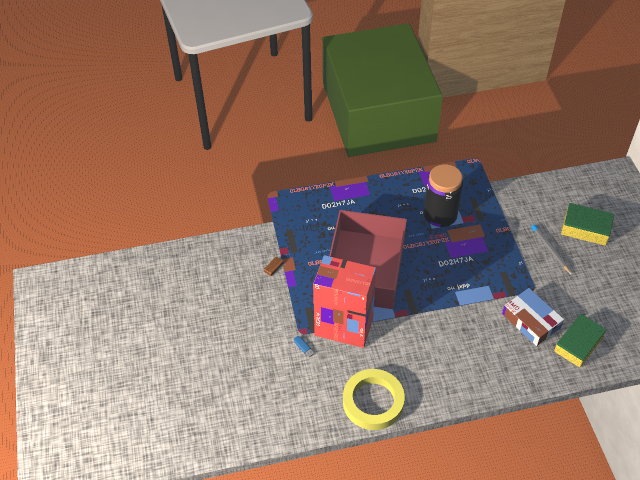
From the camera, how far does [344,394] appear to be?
1623 millimetres

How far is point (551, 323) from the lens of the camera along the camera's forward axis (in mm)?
1701

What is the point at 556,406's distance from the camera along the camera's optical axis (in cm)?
254.4

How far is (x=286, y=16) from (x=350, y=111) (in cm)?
36.7

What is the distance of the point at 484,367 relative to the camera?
1681 millimetres

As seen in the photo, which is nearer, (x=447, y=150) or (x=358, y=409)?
(x=358, y=409)

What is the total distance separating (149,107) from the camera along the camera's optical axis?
3.31 meters

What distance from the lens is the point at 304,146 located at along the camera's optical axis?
3.17 metres

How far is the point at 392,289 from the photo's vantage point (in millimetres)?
1710

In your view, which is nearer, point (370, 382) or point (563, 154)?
point (370, 382)

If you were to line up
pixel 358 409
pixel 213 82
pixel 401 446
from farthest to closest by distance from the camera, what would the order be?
pixel 213 82
pixel 401 446
pixel 358 409

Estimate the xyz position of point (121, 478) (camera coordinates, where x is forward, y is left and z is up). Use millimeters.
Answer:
(1556, 342, -411)

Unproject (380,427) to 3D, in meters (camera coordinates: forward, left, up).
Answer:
(1.600, -0.107, -0.332)

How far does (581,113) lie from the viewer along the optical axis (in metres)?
3.26

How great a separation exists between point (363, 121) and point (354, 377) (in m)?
1.52

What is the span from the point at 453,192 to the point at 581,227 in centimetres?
27.6

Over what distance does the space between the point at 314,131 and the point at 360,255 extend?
1.45 meters

